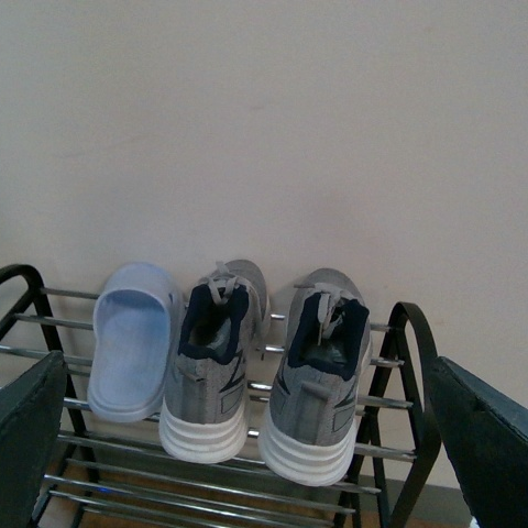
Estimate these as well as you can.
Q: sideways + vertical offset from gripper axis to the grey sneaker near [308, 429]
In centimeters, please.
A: 7.0 right, 22.1 down
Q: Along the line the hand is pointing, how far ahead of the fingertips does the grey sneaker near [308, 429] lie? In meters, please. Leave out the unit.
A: 0.167
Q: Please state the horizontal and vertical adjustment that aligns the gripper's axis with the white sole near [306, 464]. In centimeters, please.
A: 7.0 right, 25.3 down
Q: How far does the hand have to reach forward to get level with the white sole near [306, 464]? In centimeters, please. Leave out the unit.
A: 15.8
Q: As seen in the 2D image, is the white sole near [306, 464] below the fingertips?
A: yes
